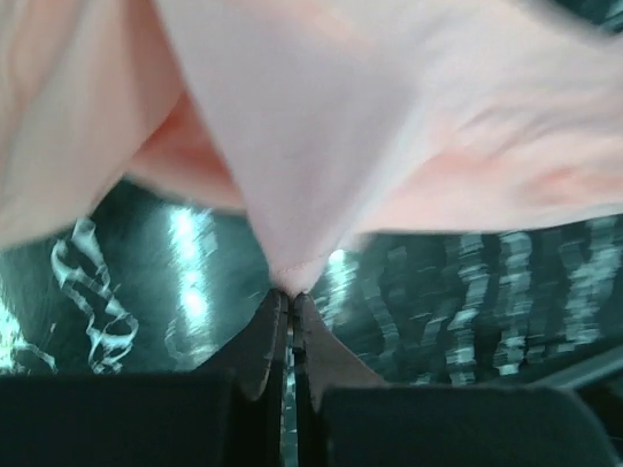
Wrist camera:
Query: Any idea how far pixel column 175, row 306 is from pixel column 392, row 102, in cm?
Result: 18.3 cm
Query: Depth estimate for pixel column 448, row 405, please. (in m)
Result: 0.033 m
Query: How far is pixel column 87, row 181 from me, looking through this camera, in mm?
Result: 213 mm
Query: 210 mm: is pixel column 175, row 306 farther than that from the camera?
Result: Yes
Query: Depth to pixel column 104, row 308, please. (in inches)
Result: 10.0 in
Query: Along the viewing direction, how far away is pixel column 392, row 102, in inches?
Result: 10.9 in
